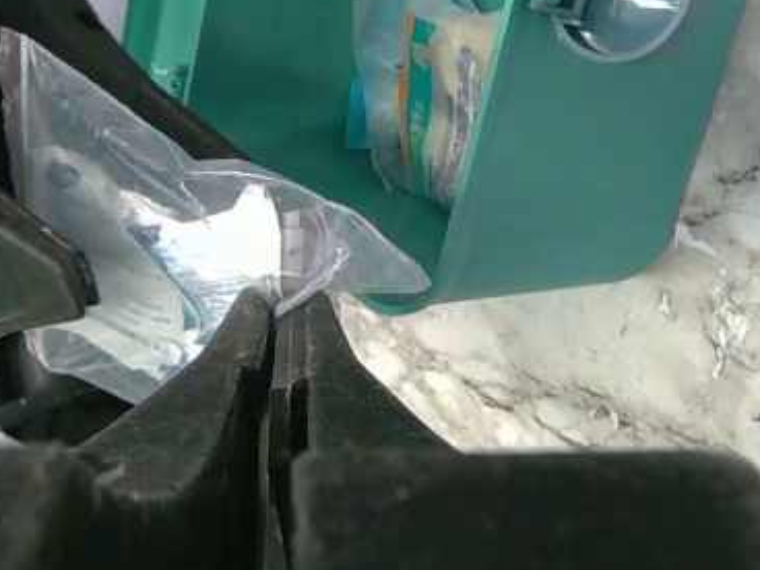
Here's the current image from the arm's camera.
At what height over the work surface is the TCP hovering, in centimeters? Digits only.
19.7
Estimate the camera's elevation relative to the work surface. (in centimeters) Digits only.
28.6
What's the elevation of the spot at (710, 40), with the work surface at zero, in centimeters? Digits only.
2.3
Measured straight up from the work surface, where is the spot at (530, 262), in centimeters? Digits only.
8.5
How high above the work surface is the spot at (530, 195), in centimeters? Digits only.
9.6
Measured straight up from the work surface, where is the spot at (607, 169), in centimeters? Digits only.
6.0
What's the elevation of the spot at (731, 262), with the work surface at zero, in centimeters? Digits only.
0.0
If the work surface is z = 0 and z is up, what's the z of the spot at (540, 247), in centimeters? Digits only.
8.3
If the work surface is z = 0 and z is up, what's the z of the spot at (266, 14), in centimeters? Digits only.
8.8
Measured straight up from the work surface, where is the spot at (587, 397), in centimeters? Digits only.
0.0
